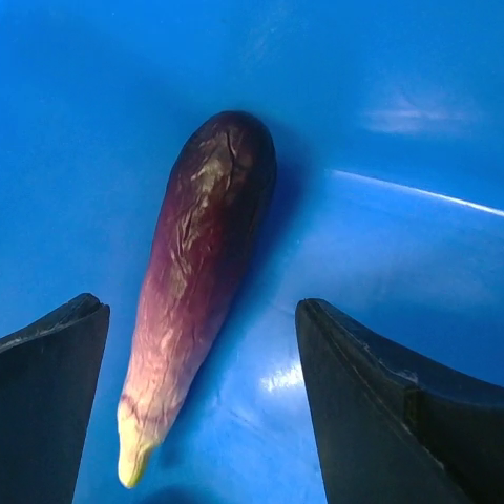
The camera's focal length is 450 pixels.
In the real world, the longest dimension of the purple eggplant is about 17.0 centimeters.
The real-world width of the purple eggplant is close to 3.8 centimeters.
